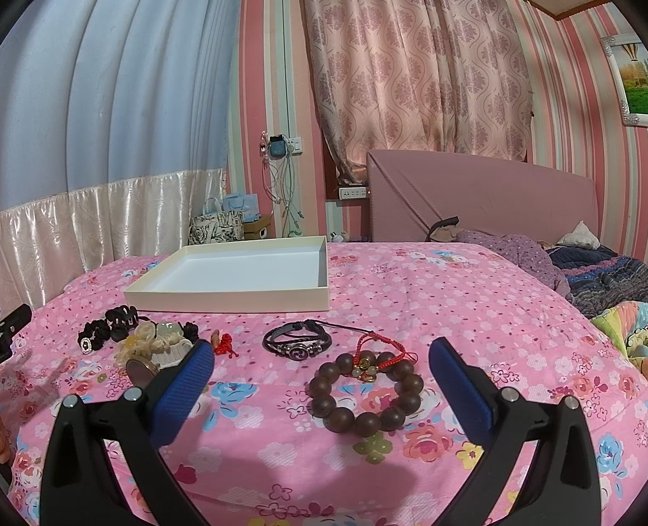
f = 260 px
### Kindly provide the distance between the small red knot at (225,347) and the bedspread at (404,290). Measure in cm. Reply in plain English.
Just about 25.0 centimeters.

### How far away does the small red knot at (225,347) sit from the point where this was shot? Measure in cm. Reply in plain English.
25.5 centimeters from the camera.

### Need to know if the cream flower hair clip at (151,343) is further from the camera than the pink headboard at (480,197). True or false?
false

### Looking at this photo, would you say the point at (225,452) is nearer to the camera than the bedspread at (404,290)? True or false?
true

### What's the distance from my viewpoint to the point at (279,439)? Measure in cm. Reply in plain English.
15.6 centimeters, roughly.

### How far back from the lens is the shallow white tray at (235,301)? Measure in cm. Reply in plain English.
Close to 32.6 centimeters.

